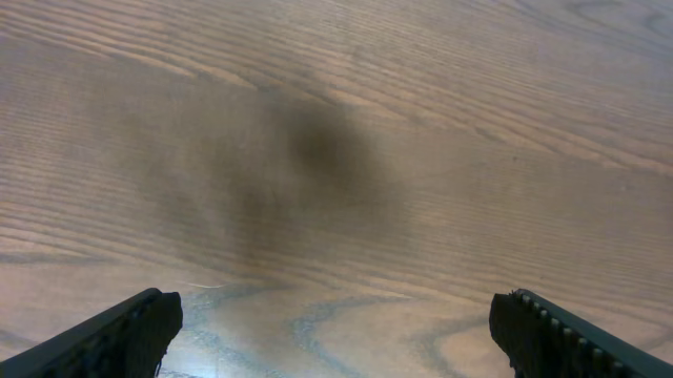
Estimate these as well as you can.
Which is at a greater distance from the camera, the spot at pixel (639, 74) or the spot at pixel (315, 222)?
spot at pixel (639, 74)

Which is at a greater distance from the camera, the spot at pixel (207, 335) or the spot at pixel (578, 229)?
spot at pixel (578, 229)

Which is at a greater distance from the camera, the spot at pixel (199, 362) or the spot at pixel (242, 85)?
spot at pixel (242, 85)

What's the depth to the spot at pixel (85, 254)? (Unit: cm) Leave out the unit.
26.4

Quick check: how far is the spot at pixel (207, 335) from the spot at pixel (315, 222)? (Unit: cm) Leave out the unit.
12.6

